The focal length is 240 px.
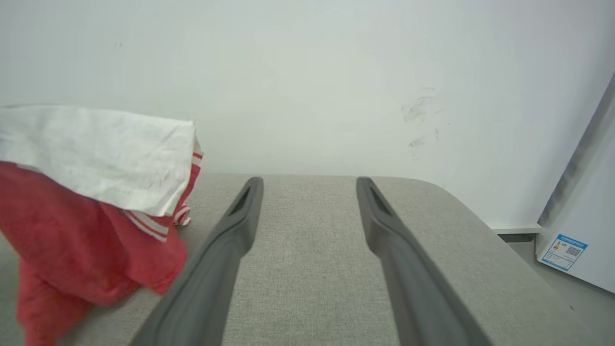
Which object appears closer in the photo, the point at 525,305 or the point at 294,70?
the point at 525,305

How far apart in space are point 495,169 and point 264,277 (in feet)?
2.571

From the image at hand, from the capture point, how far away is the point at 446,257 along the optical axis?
0.978 ft

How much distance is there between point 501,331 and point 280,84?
1.871 ft

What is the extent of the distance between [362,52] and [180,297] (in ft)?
1.987

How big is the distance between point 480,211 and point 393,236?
0.899m

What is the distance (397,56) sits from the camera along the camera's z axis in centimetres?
56.0

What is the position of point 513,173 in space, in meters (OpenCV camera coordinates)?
(0.652, 0.011, 0.715)

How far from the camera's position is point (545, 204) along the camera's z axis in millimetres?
777

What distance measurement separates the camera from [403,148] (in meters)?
0.659

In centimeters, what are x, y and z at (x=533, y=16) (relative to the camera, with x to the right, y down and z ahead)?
(54.8, -37.2, 53.1)

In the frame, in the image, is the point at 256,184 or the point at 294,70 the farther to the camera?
the point at 294,70

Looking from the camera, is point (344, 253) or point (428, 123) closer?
point (344, 253)

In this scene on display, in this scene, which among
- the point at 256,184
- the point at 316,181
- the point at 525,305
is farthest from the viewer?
the point at 316,181

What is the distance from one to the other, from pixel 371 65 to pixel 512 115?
436 millimetres

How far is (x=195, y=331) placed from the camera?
54 millimetres

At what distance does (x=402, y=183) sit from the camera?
483 mm

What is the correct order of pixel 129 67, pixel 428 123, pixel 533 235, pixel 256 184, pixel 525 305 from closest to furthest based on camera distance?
pixel 256 184 → pixel 525 305 → pixel 129 67 → pixel 428 123 → pixel 533 235

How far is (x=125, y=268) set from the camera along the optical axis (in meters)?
0.214

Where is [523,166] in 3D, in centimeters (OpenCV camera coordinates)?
(67.6, -1.1, 70.6)

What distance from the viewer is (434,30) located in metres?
0.538

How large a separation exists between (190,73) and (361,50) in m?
0.408

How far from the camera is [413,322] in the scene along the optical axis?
5.6 centimetres
